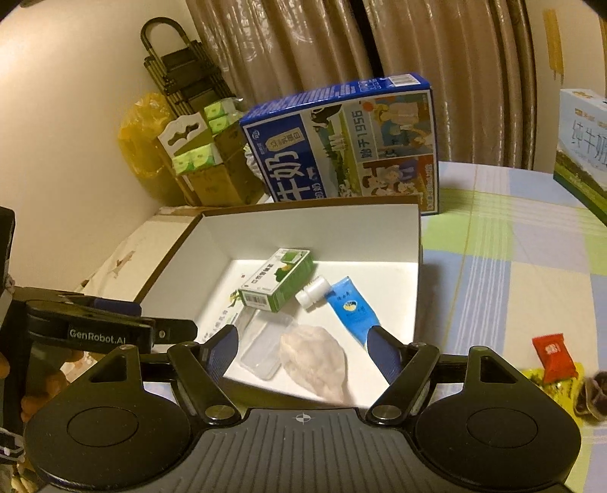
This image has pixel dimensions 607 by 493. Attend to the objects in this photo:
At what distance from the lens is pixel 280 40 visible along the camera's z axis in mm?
1273

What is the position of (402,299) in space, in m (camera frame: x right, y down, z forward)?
(0.130, 0.050, 0.352)

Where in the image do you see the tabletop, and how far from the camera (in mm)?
(531,247), 330 mm

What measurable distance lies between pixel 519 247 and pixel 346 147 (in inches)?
11.96

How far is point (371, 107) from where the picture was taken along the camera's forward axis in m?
0.334

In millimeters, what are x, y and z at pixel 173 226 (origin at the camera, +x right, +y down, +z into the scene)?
(-673, -183, 1375)

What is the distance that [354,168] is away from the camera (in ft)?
1.342

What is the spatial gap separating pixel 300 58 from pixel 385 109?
135.9 cm

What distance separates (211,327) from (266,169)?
26.2 cm

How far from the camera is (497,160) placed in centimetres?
113.4

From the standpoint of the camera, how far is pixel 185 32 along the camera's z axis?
4.617 feet

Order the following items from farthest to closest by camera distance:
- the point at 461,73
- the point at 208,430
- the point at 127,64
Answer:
the point at 127,64 → the point at 461,73 → the point at 208,430

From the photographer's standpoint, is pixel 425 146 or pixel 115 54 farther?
pixel 115 54

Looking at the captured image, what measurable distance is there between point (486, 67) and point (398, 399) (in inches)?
57.10

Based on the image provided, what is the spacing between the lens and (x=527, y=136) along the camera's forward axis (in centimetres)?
94.0

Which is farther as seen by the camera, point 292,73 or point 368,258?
point 292,73

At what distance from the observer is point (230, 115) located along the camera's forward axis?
1.296 meters

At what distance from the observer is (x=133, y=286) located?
1.104 meters
